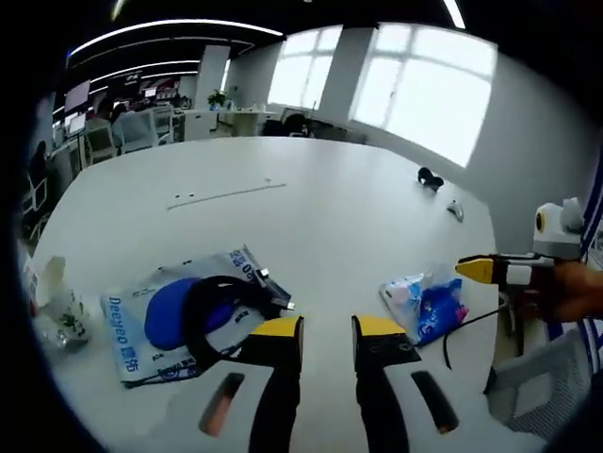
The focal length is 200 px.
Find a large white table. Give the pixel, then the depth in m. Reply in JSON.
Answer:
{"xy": [311, 203], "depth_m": 0.434}

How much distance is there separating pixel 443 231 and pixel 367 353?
554 millimetres

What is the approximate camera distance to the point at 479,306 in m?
0.279

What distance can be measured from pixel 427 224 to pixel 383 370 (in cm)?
54.2

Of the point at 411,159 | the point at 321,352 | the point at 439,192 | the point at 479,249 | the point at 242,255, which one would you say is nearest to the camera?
the point at 321,352

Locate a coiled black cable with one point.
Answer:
[217,301]

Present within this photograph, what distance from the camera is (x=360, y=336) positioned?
83mm

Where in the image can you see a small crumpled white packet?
(58, 307)

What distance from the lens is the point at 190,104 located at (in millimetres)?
3571

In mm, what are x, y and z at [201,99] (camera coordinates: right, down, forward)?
(-3080, -3408, 3558)

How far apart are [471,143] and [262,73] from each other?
4.625 metres

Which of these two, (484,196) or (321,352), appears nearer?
(321,352)

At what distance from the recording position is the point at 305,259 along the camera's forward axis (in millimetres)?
289

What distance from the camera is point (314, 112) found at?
2945 millimetres

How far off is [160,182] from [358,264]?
49.1 centimetres

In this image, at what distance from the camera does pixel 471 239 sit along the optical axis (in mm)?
533

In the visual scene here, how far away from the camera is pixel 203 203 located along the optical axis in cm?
33.7

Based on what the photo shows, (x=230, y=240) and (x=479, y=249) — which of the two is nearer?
(x=230, y=240)

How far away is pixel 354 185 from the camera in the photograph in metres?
0.606

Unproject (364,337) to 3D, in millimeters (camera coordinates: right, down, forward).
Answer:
(20, 48, 81)
